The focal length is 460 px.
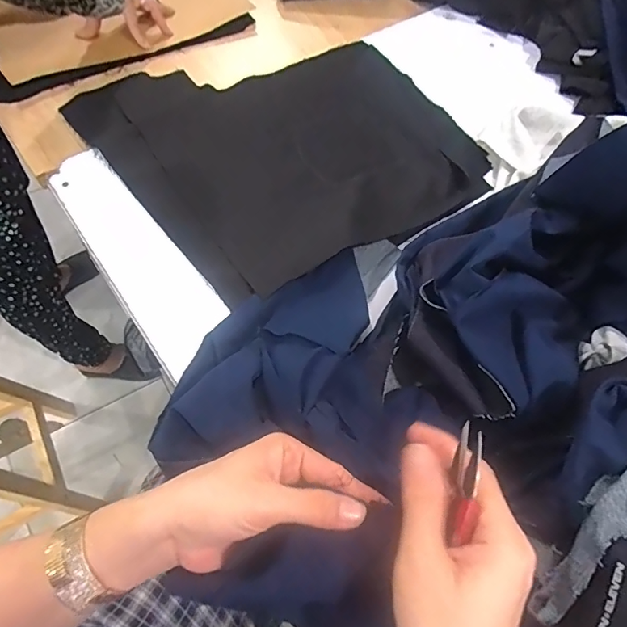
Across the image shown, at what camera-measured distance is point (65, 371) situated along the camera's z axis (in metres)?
1.242

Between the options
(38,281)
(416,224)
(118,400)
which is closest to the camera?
(416,224)

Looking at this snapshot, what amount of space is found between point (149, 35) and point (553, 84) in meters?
0.634

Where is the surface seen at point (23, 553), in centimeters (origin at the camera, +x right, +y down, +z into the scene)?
(-16.8, 13.9, 26.8)

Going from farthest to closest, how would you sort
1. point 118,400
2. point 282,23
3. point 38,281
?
1. point 118,400
2. point 38,281
3. point 282,23

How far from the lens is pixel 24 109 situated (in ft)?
2.092

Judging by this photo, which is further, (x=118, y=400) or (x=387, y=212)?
(x=118, y=400)

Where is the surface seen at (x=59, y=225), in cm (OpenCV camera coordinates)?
(-69.6, -24.0, 126.8)

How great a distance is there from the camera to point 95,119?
627 mm

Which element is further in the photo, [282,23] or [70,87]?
[282,23]

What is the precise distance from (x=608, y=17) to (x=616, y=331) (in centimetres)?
50.0

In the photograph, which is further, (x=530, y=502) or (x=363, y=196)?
(x=363, y=196)

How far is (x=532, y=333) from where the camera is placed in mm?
413

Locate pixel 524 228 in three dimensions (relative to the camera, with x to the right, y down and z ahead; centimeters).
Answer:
(19.2, -7.8, 42.1)

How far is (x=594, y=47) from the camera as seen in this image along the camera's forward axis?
67.9 cm

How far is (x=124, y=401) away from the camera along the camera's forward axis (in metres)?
1.200

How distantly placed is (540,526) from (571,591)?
86mm

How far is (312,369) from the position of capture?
377 mm

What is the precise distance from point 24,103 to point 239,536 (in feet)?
2.214

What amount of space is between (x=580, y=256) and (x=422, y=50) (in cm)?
47.1

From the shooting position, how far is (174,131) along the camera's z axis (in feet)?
2.065

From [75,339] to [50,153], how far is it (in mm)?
528

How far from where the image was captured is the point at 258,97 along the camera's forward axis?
68.0cm
